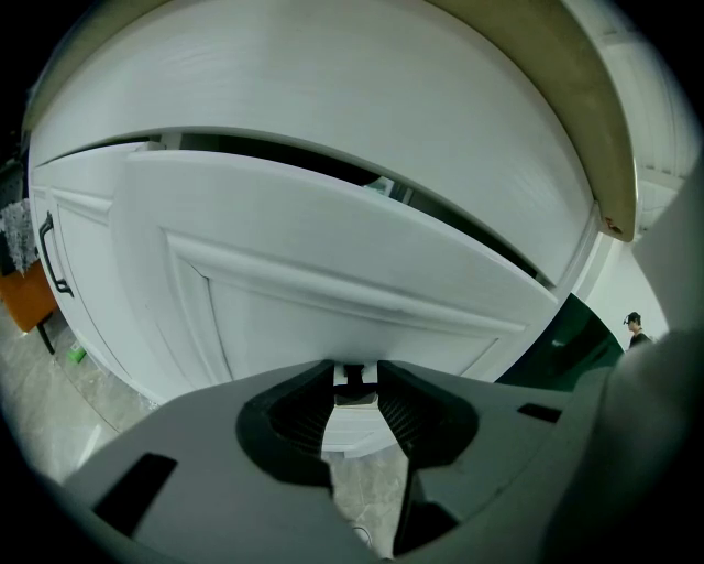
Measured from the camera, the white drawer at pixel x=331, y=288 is 70mm away.
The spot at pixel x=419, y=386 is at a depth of 62mm.
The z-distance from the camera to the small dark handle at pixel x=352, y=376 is 98mm.
